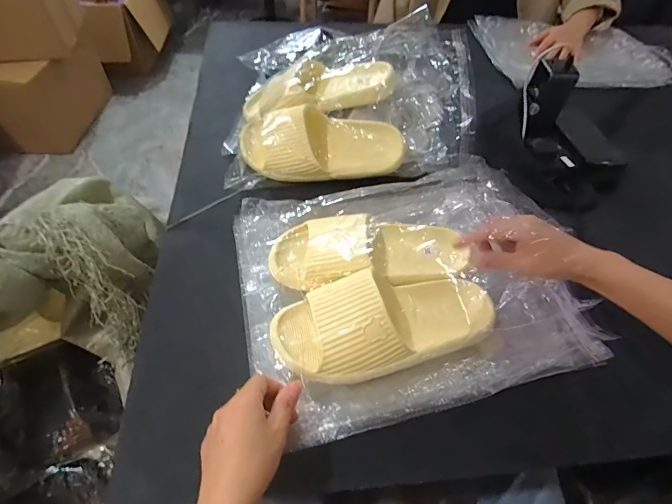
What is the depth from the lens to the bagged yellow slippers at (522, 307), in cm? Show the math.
Edges: (254, 371), (566, 284)
Real size across the view ≈ 39.1 cm
Size in the image = √((566 − 254)² + (371 − 284)²) = 324 px
Focal length ≈ 380 px
Distance = focal length × real size ÷ size in the image = 380 × 39.1 ÷ 324 = 45.9 cm
